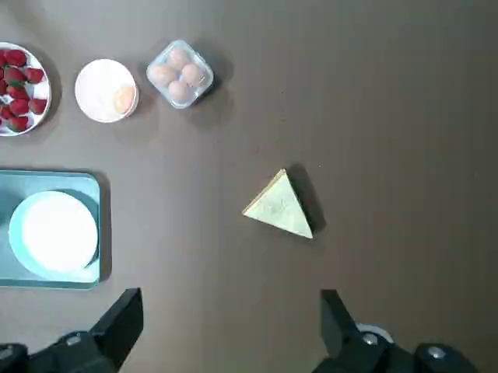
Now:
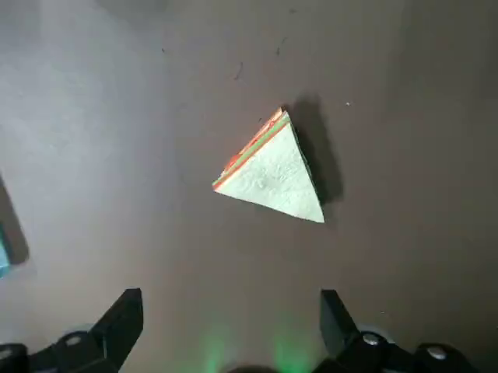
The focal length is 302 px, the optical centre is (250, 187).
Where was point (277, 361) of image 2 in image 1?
out of view
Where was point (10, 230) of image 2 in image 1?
[105, 251]
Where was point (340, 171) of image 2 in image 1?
[321, 209]
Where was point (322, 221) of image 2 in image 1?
[311, 237]
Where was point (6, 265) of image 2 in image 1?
[96, 277]
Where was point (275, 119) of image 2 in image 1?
[278, 174]
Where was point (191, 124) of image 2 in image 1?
[229, 179]
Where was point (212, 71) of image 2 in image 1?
[243, 150]
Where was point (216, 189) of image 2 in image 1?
[244, 213]
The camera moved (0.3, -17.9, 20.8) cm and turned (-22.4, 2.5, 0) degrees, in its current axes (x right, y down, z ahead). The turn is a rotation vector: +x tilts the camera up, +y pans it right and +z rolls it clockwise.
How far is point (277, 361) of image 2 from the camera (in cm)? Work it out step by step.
Same point in image 1: out of view, so can't triangulate
Depth ≈ 58.5 cm
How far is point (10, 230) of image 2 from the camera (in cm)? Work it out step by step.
Same point in image 1: (105, 251)
Lens distortion: small
With the camera's turn undone = (105, 251) rotated by (22.4, -2.5, 0) degrees = (89, 131)
Parallax in y = 131 - 230 = -99 px
Pixels from centre = 131 - 187 = -56 px
Depth = (focal length · move down - pixels from centre · move ahead) / parallax = (302 · (-17.9) - (-56) · 20.8) / (-99) = (-5405.8 - (-1164.8)) / (-99) = -4241 / (-99) = 42.8 cm
